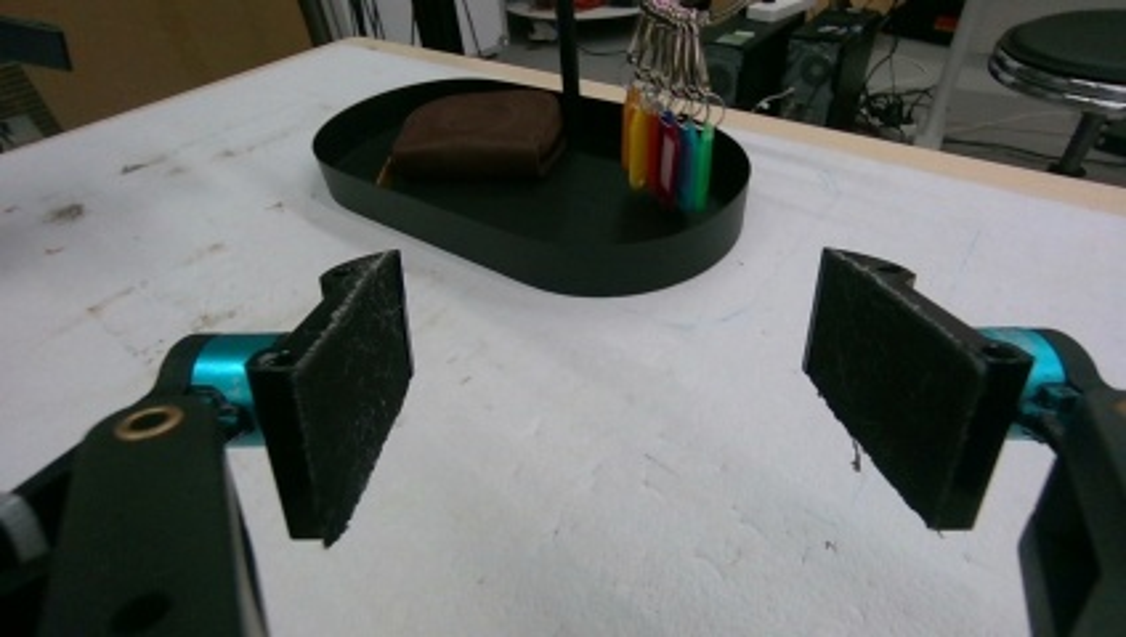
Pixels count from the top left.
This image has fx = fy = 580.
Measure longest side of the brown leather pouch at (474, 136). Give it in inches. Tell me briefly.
From one end to the other, the brown leather pouch at (474, 136) is roughly 4.3in.
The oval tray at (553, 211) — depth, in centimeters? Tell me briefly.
Relative to the camera, the oval tray at (553, 211) sits at a depth of 34.0cm.
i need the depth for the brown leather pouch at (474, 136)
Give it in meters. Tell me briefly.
The brown leather pouch at (474, 136) sits 0.366m from the camera.
